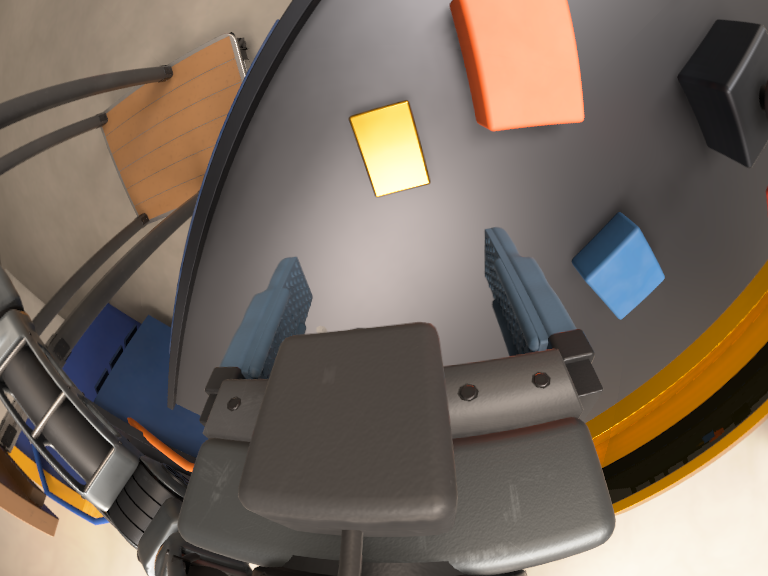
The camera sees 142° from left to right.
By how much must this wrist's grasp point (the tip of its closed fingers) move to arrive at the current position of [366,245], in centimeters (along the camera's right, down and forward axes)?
(-2.5, -3.8, 20.3)

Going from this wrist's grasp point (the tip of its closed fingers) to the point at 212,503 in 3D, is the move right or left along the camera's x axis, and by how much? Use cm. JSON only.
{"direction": "left", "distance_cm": 4.3}

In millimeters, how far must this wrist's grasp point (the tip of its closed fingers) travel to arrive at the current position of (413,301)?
259

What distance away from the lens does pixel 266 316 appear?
0.390 ft

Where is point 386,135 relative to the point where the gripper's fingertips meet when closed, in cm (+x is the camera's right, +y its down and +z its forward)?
(-0.2, -13.3, 11.3)

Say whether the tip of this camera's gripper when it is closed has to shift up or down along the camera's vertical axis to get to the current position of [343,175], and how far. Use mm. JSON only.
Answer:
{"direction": "up", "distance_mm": 106}

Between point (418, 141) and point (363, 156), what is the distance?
0.183 feet

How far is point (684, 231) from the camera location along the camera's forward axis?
1.043 ft

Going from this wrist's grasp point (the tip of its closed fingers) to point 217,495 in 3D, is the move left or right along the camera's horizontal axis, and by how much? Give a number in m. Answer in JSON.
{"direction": "left", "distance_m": 0.042}

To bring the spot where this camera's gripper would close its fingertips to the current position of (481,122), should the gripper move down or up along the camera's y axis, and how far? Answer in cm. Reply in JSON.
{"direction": "up", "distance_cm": 14.0}

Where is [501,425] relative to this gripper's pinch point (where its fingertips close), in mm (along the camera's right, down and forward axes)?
(20, 41, -100)

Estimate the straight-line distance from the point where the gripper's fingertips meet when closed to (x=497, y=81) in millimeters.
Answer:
186

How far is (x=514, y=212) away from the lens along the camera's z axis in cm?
32.8

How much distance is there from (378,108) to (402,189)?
8.7 centimetres

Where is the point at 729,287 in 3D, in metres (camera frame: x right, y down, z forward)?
(0.779, -0.001, 0.379)

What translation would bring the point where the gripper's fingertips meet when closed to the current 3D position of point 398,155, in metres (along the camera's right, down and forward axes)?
(0.010, -0.117, 0.125)

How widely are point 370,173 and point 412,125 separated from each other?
0.211ft

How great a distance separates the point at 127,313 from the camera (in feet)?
5.450

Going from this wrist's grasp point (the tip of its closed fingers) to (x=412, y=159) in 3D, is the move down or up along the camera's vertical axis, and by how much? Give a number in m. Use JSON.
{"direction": "up", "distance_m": 0.114}

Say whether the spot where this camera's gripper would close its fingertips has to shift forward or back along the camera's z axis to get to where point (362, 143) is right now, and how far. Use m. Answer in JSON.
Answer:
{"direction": "forward", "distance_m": 0.118}
